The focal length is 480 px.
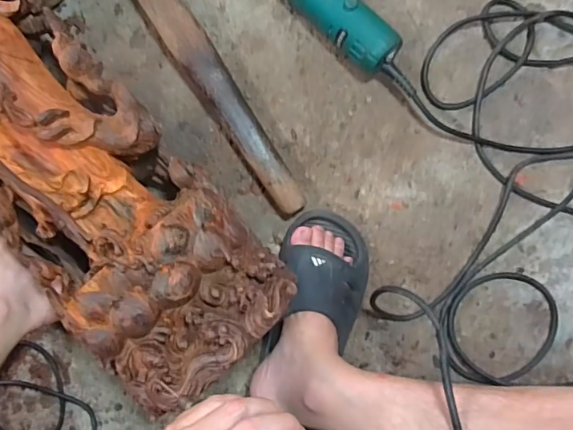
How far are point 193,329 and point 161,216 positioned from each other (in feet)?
0.372

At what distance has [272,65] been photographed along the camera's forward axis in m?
0.618

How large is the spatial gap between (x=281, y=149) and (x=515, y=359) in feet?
1.197

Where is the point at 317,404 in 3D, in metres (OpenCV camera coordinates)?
(0.027, 0.189, 0.489)

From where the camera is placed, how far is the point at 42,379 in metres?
0.600

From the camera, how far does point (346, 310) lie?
0.563m

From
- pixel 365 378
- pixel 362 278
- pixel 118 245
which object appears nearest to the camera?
pixel 118 245

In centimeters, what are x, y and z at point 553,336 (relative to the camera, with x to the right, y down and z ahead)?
(29.5, 14.0, 60.7)

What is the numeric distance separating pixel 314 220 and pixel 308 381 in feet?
0.610

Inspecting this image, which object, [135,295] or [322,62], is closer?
[135,295]

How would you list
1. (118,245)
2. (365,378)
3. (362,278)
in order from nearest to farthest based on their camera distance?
(118,245) < (365,378) < (362,278)

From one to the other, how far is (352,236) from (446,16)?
0.940 ft

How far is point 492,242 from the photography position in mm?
613

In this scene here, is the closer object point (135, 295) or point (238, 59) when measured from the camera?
point (135, 295)

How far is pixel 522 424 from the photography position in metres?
0.389

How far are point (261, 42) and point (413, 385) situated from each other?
1.417ft

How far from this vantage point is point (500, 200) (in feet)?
2.002

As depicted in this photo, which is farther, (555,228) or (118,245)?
(555,228)

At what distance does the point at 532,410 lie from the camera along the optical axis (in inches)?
15.72

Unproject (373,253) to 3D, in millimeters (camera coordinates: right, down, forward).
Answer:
(99, 47, 614)

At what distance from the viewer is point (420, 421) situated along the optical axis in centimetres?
43.2

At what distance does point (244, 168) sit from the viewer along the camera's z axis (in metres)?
0.611

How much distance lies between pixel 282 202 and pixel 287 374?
7.65 inches
